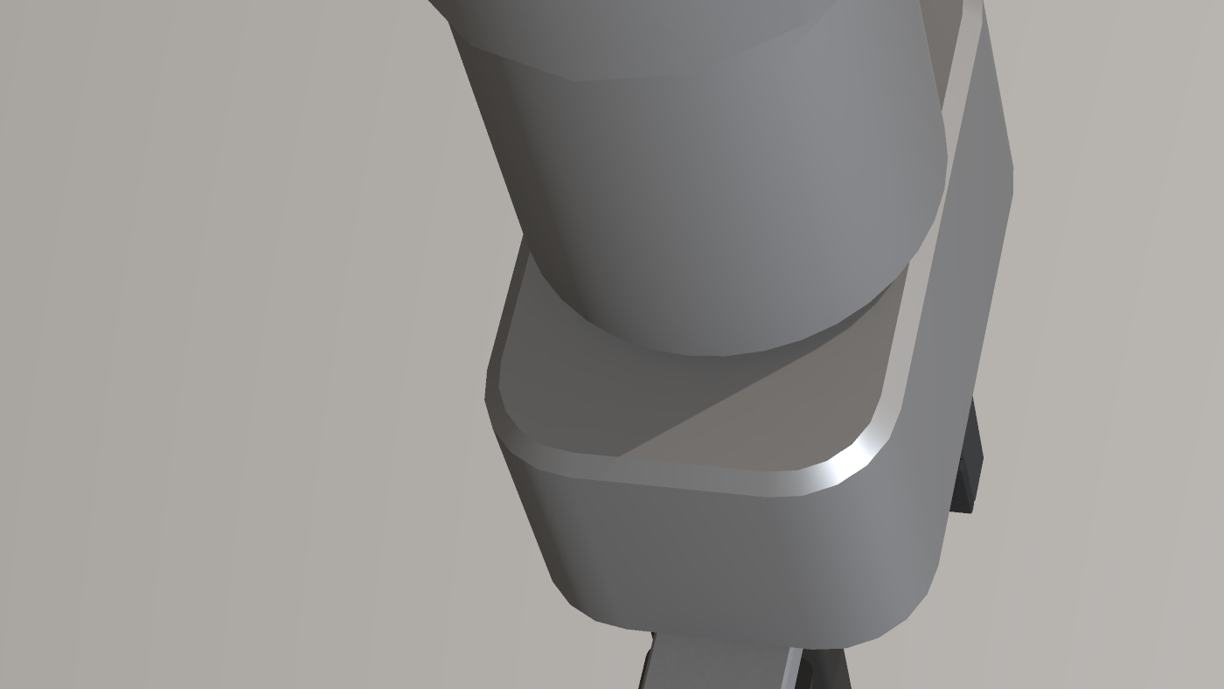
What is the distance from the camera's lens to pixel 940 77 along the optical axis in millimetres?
583

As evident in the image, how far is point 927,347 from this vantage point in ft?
1.877

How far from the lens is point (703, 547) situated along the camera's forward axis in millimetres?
571

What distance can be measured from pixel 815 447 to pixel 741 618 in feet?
0.131

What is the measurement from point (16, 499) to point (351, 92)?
0.694 feet

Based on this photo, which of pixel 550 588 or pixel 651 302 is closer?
pixel 651 302

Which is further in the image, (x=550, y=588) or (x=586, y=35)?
(x=550, y=588)

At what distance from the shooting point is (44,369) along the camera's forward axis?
68.86 inches

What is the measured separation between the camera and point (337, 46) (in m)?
1.765

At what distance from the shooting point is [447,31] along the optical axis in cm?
176.5

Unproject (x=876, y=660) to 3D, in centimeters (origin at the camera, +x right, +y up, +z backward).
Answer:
(10.5, -12.6, -173.5)

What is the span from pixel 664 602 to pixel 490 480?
115.8 centimetres

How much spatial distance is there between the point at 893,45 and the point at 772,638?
96mm

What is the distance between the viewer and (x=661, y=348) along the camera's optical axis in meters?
0.563

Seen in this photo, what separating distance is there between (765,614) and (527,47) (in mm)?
109

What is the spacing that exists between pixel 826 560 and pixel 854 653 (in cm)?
117.2

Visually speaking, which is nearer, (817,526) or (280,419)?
(817,526)

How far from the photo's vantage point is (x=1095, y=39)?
5.790 feet

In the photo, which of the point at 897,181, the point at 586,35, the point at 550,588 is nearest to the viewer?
the point at 586,35

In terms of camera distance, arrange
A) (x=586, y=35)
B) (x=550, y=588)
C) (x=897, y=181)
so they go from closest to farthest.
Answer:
(x=586, y=35) → (x=897, y=181) → (x=550, y=588)

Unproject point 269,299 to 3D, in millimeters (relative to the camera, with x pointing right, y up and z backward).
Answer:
(-137, 18, -1752)

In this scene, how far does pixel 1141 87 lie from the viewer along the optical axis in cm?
176.2

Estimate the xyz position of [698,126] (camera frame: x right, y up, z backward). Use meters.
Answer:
(0.010, 0.026, -0.519)
